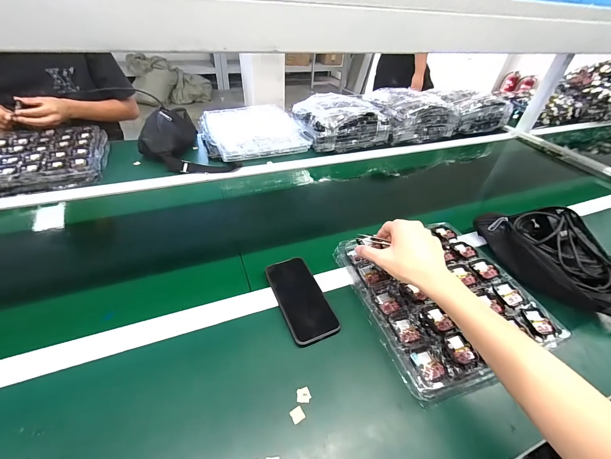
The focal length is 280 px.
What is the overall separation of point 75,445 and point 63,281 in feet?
4.034

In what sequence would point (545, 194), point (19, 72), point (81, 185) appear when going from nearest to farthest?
point (81, 185)
point (19, 72)
point (545, 194)

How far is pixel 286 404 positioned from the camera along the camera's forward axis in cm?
37.0

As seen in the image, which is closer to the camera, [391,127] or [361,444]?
[361,444]

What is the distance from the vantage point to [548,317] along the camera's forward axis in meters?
0.438

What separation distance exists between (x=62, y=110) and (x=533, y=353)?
1.224 m

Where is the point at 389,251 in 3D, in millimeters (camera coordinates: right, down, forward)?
(131, 33, 432)

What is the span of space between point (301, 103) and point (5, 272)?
133.6 cm

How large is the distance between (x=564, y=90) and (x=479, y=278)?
160.0cm

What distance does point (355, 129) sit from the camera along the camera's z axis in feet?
2.972

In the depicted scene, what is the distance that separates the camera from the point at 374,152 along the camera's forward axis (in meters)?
1.022

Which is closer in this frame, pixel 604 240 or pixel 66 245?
pixel 604 240

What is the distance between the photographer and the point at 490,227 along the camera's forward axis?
0.602 metres

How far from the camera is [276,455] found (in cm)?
32.7

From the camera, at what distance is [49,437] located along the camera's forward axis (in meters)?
0.336

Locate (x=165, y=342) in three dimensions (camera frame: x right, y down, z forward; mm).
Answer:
(-210, 168, 418)

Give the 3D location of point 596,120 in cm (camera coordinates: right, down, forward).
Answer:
(145.6, -54.3, 139.6)

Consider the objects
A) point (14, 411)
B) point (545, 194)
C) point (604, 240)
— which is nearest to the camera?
point (14, 411)

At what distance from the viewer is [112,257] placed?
55.33 inches

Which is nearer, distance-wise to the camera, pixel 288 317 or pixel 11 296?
pixel 288 317

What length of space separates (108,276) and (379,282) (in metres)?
1.491

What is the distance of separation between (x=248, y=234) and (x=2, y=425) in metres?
2.287

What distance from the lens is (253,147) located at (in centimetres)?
80.7
